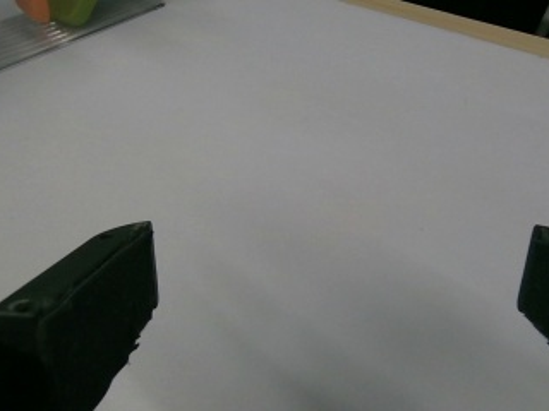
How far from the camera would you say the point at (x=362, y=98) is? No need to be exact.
About 28 centimetres.
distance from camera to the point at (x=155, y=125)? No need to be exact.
About 27 centimetres.
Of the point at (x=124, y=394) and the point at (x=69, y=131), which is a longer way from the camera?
The point at (x=69, y=131).
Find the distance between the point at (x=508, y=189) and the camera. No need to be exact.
About 21 centimetres.
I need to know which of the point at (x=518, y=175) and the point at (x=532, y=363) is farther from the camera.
The point at (x=518, y=175).
